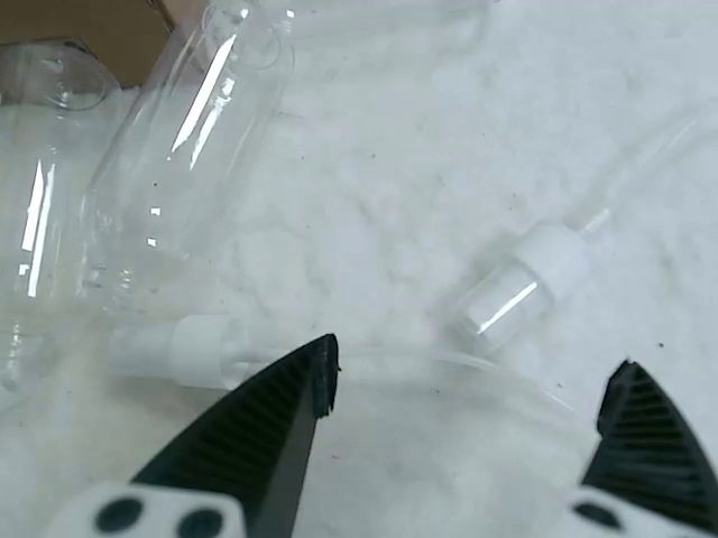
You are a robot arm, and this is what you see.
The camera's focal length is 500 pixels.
what is distance of the point at (147, 252) to the camera
I need it in metres.
0.182 m
what is distance of the point at (99, 355) to the camera
I need it in metres.
0.172 m
what is distance of the point at (560, 210) to the camera
I need it in metres.
0.172 m
what is distance of the point at (408, 178) to the camera
I need it in metres.
0.182 m
what is distance of the point at (260, 313) to the camera
I need it in metres.
0.168 m
what is distance of the point at (647, 360) to the camera
I need it in metres.
0.152 m
Give the depth of the point at (25, 312) relative to the camera. I need it in metres.
0.179 m
Compute the norm of the vector from the point at (25, 312) to the point at (408, 178). I need it in metres.
0.144 m
